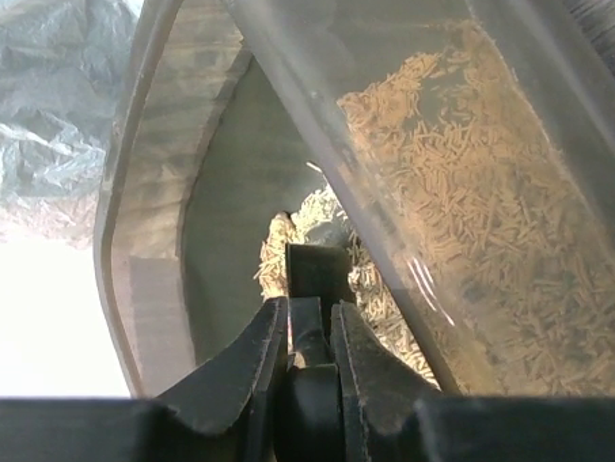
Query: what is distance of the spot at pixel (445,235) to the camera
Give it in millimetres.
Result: It's 88 millimetres away.
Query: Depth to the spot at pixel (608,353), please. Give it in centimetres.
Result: It's roughly 8.2 centimetres from the lens.
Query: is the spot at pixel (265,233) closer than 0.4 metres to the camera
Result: Yes.
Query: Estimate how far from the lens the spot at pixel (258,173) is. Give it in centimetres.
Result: 28.6 centimetres, roughly.
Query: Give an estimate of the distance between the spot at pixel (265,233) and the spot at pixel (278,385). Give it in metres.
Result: ~0.205 metres
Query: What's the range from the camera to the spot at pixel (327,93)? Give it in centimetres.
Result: About 9.8 centimetres from the camera.
